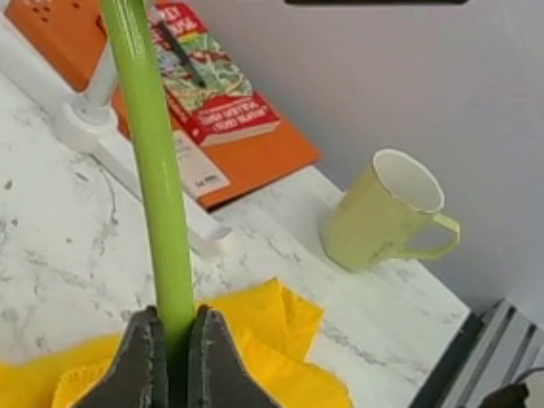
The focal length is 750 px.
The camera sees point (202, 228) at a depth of 0.69m.
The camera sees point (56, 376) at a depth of 0.48m.
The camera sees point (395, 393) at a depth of 0.70m.
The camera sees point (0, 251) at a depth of 0.58m.
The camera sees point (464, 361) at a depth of 0.79m.
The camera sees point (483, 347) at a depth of 0.82m.
